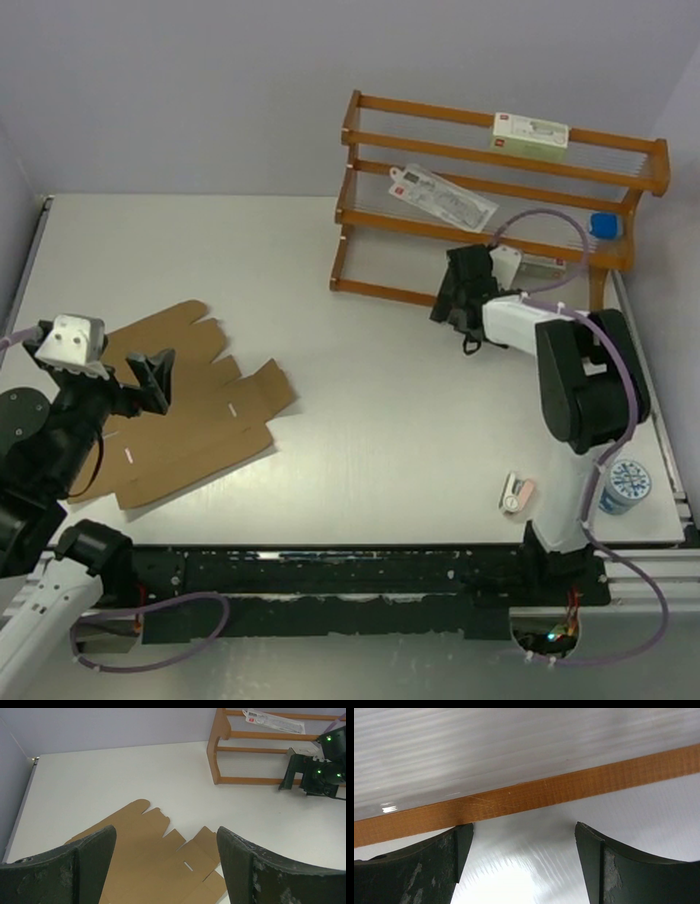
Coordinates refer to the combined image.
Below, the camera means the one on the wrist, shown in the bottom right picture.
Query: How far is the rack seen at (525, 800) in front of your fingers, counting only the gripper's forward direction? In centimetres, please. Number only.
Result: 1.5
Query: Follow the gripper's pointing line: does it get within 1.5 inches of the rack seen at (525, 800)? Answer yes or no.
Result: Yes
